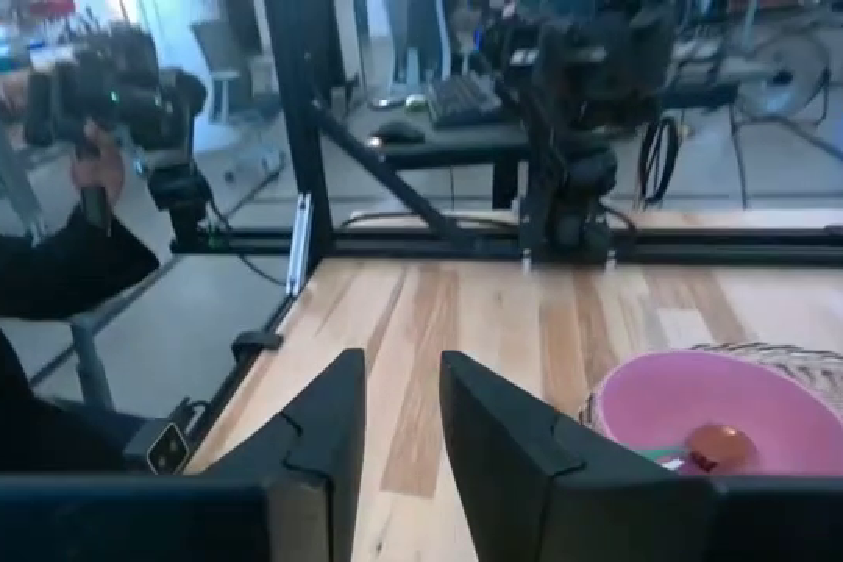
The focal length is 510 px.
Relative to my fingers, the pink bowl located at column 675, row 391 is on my right.
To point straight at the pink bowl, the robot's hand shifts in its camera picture down.
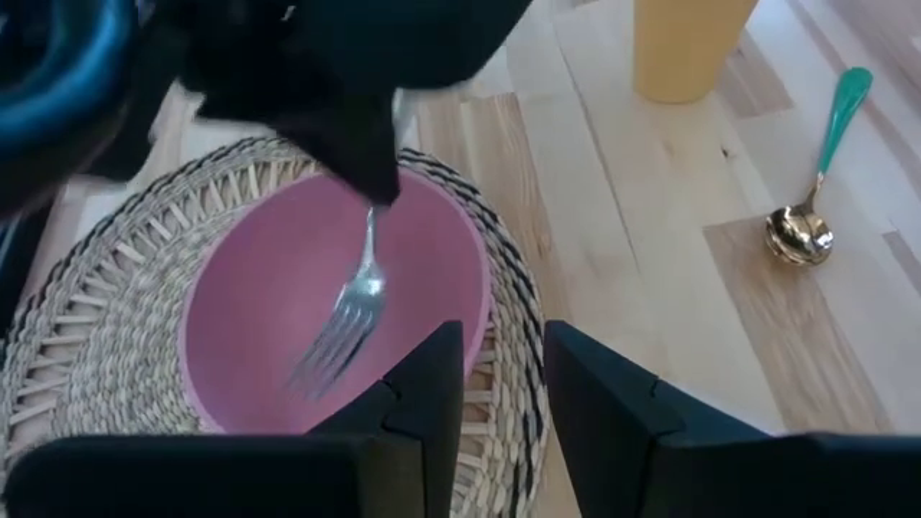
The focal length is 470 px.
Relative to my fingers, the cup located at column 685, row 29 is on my right.
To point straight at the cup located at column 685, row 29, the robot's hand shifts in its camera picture up.
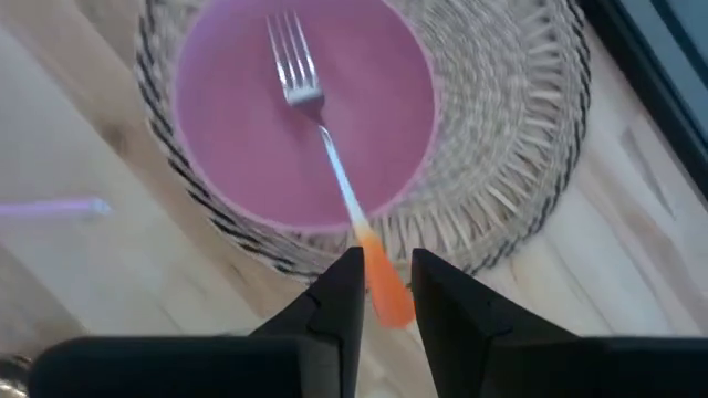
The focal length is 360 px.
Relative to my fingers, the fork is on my left.
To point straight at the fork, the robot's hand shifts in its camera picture up.
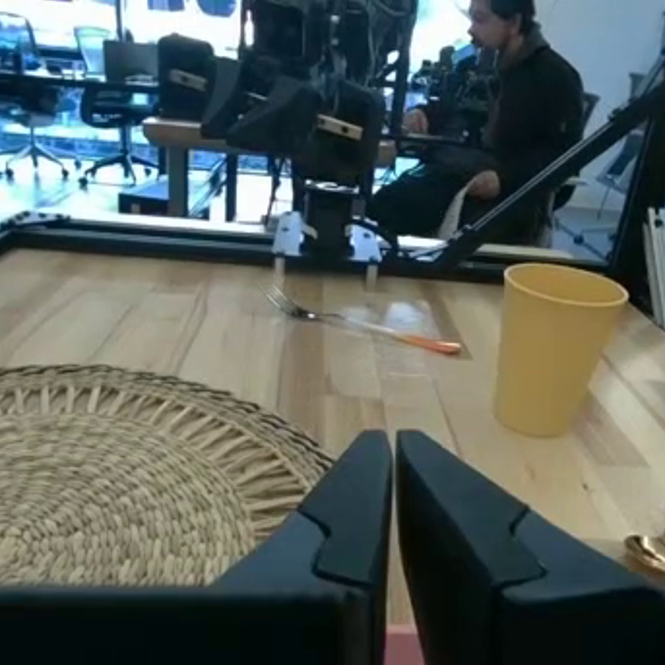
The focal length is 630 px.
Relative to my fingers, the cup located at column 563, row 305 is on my right.
